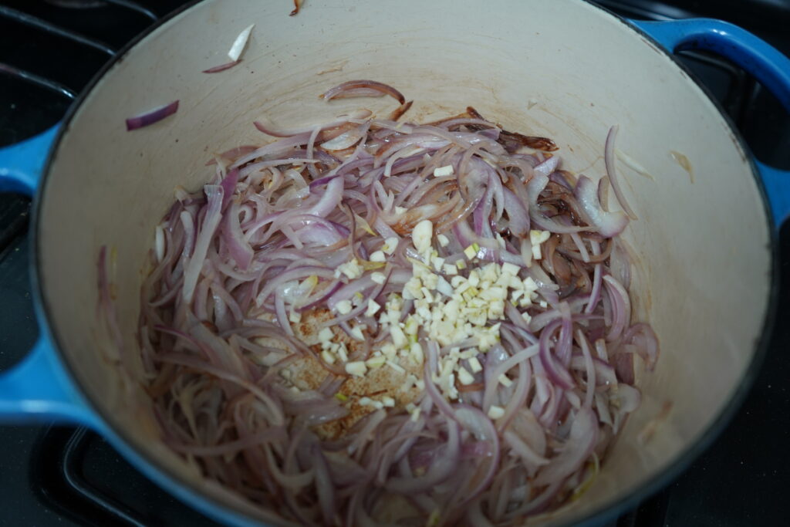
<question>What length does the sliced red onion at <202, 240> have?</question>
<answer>It's 4.6 cm long.</answer>
